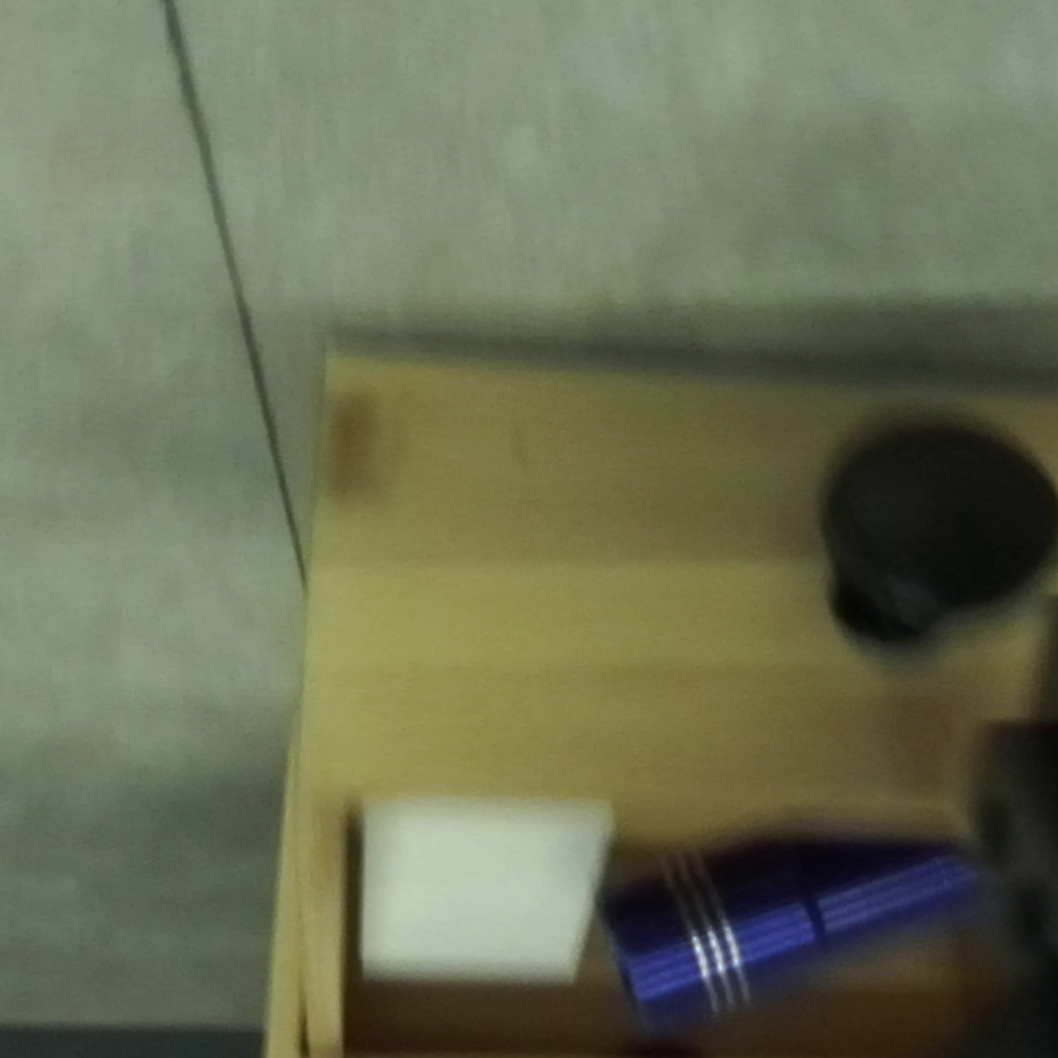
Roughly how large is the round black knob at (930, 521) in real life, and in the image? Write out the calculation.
Real span: about 3.3 cm
Opposite edges: (827, 577), (1039, 463)
Span in pixels = sqrt((1039 - 827)^2 + (577 - 463)^2) = 241 px
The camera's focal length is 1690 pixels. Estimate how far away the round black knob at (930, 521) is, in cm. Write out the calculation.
Distance = focal length * real span / span in pixels = 1690 * 3.3 / 241 = 23.1 cm
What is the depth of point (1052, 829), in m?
0.14
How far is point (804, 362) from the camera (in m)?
0.25
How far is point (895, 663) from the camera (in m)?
0.24
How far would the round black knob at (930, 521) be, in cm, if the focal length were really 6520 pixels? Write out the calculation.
Distance = focal length * real span / span in pixels = 6520 * 3.3 / 241 = 89.3 cm
